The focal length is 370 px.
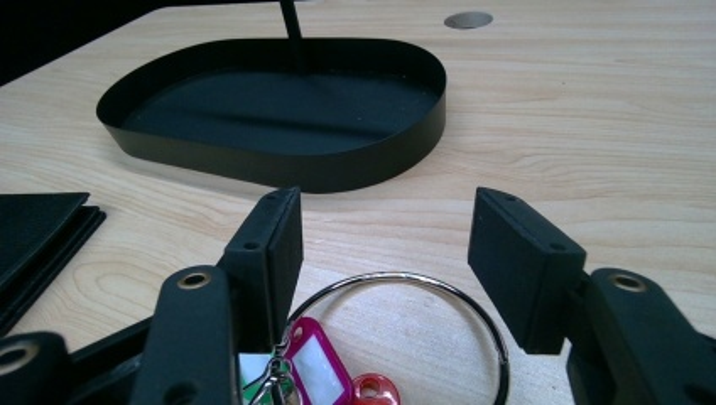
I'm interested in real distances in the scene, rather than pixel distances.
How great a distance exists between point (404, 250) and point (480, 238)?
0.089 m

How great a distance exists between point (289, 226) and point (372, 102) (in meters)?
0.220

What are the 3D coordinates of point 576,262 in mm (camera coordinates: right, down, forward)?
(42, 12, 71)

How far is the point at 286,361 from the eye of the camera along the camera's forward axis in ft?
0.470

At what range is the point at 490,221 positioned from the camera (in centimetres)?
9.3

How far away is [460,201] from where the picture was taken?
20.4 cm

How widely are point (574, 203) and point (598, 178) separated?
0.025 m

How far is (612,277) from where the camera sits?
0.068 m

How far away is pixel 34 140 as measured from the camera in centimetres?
34.1

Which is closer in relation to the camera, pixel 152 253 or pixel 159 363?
pixel 159 363

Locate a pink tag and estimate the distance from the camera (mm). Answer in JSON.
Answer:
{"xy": [316, 361], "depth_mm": 143}

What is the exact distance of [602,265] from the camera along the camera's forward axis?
163 millimetres

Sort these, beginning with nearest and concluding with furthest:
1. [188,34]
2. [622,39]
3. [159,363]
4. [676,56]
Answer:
[159,363], [676,56], [622,39], [188,34]

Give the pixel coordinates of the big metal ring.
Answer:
(423,311)

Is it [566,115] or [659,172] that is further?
[566,115]

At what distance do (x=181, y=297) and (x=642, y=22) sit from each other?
0.421m

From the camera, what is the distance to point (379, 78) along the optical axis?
31.6 cm

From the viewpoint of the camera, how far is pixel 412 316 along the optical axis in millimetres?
160

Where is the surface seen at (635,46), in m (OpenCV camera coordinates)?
(0.226, -0.127, 0.295)
